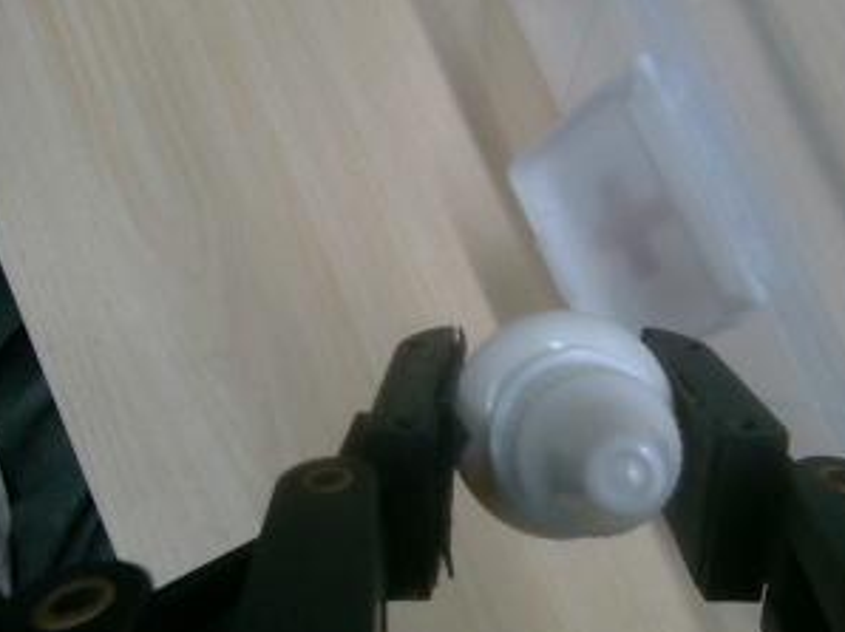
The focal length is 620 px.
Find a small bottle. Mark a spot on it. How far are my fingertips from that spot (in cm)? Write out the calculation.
Where the fingertips would meet: pixel (538, 370), depth ≈ 11.2 cm
Small bottle: pixel (571, 457), depth ≈ 7.0 cm
Ahead = object depth - fingertip depth = 7.0 - 11.2 = -4.2 cm
Right of the fingertips ≈ 0.1 cm
Down from the fingertips ≈ 0.8 cm
Straight-line distance = sqrt(ahead^2 + right^2 + down^2) = sqrt((-4.2)^2 + 0.1^2 + 0.8^2) = 4.3 cm
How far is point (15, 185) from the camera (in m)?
0.222
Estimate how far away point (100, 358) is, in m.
0.221
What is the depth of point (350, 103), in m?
0.231
